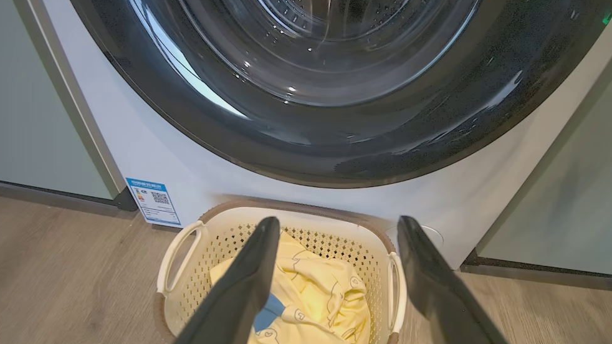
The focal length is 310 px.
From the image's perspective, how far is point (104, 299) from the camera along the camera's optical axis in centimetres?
53.1

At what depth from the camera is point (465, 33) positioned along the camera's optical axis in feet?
0.856

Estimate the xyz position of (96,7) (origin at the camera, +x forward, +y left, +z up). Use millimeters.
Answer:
(306, 199, 156)

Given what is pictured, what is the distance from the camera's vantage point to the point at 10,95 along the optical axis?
0.444 m

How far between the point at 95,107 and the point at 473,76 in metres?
0.461

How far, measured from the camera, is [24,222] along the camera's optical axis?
2.133 feet

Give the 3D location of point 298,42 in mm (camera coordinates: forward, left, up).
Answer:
(345, 9, 143)

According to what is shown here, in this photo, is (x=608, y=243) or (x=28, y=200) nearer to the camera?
(x=608, y=243)

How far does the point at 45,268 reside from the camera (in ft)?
1.884

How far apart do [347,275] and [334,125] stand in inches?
8.63

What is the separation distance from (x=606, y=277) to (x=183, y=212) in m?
0.797

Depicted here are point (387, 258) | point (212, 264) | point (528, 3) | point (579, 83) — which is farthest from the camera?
point (212, 264)

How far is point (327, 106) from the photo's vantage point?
35.9 centimetres

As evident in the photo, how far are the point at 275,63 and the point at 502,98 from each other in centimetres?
24.4

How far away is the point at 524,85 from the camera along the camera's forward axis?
0.253 m

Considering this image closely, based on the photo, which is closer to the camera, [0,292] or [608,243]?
[608,243]

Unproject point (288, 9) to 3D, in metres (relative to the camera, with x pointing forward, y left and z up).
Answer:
(0.326, 0.018, 0.169)

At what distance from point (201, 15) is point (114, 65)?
0.107m

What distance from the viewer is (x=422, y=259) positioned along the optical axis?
0.072 metres

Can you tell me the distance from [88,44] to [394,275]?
18.12 inches

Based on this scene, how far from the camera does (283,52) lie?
35.5 cm

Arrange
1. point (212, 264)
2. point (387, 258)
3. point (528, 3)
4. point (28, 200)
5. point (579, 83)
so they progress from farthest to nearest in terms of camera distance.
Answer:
point (28, 200)
point (212, 264)
point (387, 258)
point (579, 83)
point (528, 3)

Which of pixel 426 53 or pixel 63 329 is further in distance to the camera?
pixel 63 329
